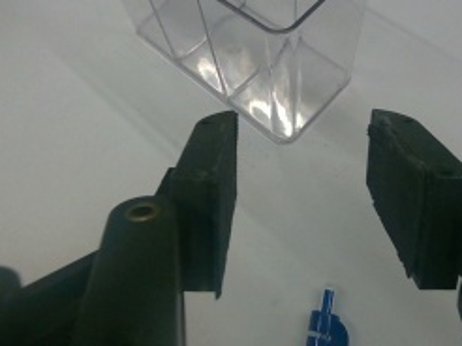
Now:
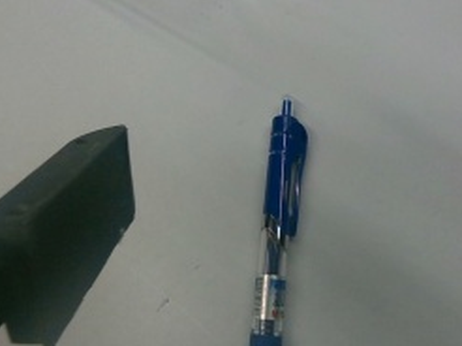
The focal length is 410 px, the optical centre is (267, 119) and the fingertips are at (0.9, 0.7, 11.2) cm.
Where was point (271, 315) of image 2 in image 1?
out of view
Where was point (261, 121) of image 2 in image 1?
[299, 305]
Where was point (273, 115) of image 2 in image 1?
[312, 305]
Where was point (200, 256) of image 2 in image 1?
out of view
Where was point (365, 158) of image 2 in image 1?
out of view
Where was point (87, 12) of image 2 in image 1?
[125, 139]
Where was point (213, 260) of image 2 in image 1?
out of view
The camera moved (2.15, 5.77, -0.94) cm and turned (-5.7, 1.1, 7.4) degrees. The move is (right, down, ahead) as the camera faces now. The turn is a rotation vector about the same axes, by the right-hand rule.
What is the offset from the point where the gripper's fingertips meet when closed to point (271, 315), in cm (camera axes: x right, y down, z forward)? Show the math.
In image 1: out of view, so can't triangulate
Estimated depth ≈ 15.3 cm
Right of the camera = (x − centre x) × depth ÷ focal length = (271 − 267) × 15.3 ÷ 410 = 0.1 cm
Down from the camera = (y − centre y) × depth ÷ focal length = (315 − 119) × 15.3 ÷ 410 = 7.3 cm
From the fingertips = (right, down, depth) − fingertips = (0.1, 7.3, 15.3) − (0.9, 0.7, 11.2) = (-0.8, 6.6, 4.1) cm
Would closing now pinch that exact spot? no
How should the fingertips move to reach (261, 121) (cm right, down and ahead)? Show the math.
In image 1: (299, 305)
Lens distortion: small
Corrected for the turn = (299, 305) rotated by (5.7, -1.1, -7.4) degrees = (310, 253)
Parallax in y = 253 − 121 = 132 px
Pixels from centre = 253 − 119 = 134 px
Depth = (focal length × move down − pixels from centre × move ahead) ÷ parallax = (410 × 5.77 − 134 × (-0.94)) ÷ 132 = (2365.7 − (-125.96)) ÷ 132 = 2491.66 ÷ 132 = 18.9 cm
Right of the camera = (x − centre x) × depth ÷ focal length = (261 − 267) × 18.9 ÷ 410 = -0.3 cm
Down from the camera = (y − centre y) × depth ÷ focal length = (121 − 119) × 18.9 ÷ 410 = 0.1 cm
From the fingertips = (right, down, depth) − fingertips = (-0.3, 0.1, 18.9) − (0.9, 0.7, 11.2) = (-1.2, -0.6, 7.7) cm
Would closing now pinch that exact spot? no
